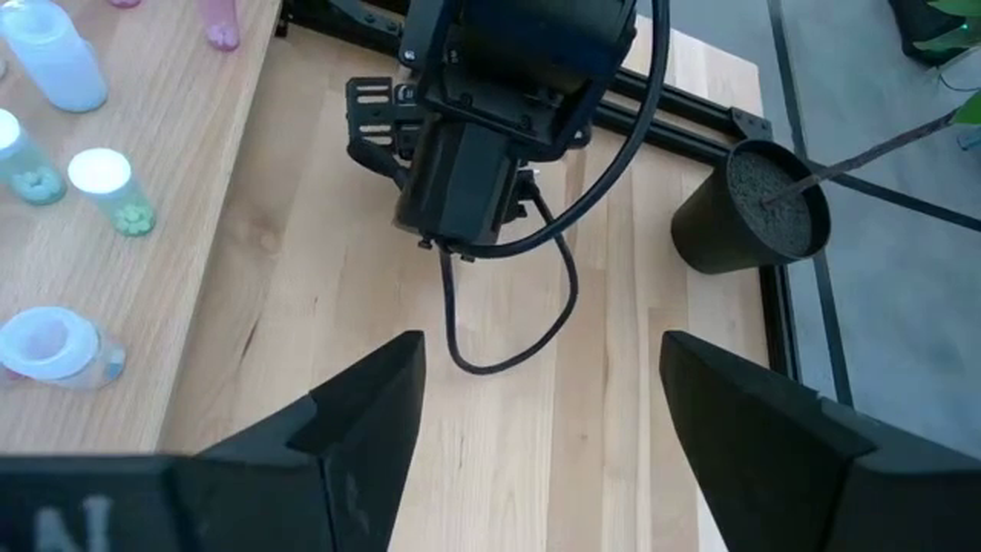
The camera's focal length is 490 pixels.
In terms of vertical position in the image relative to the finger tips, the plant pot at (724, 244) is further up.
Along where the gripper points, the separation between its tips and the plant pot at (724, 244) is 34.4 cm.
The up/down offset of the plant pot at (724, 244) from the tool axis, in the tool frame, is 7.9 cm down.
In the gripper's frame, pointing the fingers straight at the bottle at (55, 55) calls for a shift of 26.5 cm to the left and 7.6 cm up.
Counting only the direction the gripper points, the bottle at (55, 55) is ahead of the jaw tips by 20.9 cm.
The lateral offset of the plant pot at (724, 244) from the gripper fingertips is 20.3 cm to the right.
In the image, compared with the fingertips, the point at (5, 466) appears lower.
